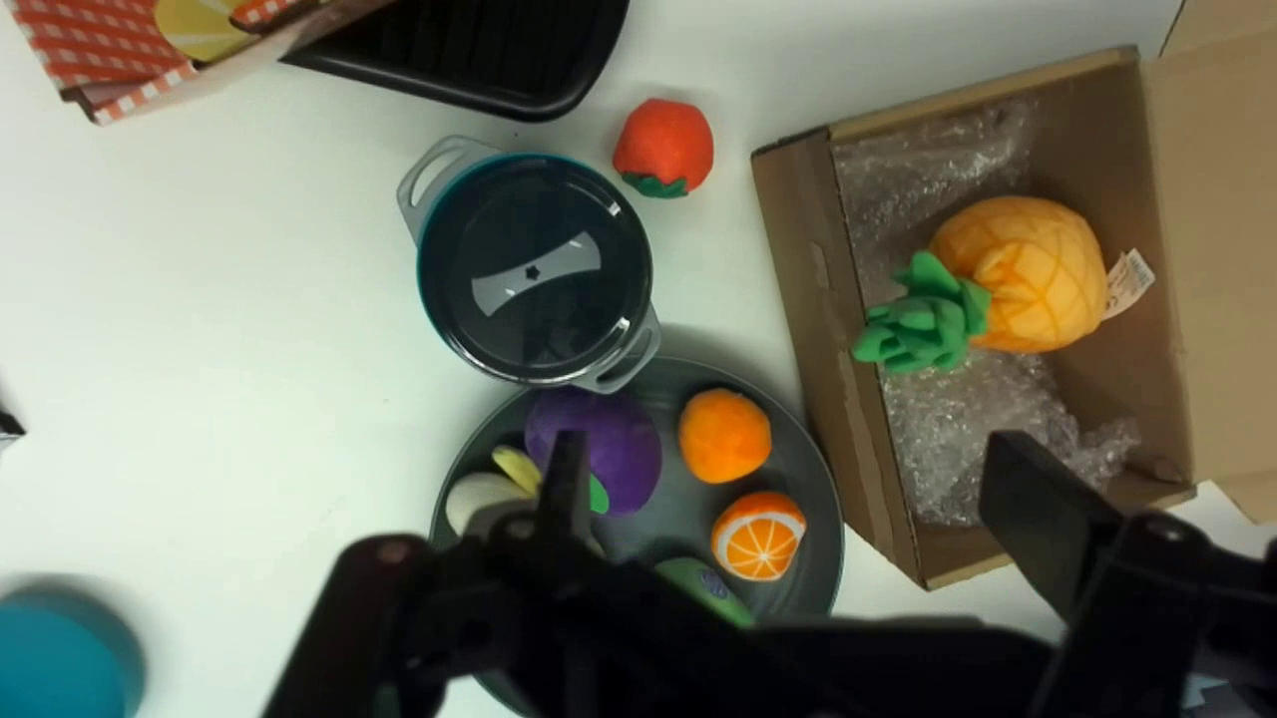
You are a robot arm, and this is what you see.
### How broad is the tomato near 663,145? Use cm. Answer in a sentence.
Measured across, the tomato near 663,145 comes to 5.4 centimetres.

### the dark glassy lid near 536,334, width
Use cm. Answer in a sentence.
The width across the dark glassy lid near 536,334 works out to 11.4 centimetres.

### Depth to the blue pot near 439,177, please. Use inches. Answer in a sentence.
Along the camera's viewing axis, the blue pot near 439,177 is 13.9 inches out.

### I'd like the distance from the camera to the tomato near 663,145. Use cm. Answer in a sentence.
The range from the camera to the tomato near 663,145 is 39.2 centimetres.

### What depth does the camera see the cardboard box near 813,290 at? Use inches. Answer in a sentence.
From where the picture was taken, the cardboard box near 813,290 is about 15.4 inches away.

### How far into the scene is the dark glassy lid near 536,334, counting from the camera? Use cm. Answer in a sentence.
The estimated depth of the dark glassy lid near 536,334 from the camera is 35.8 centimetres.

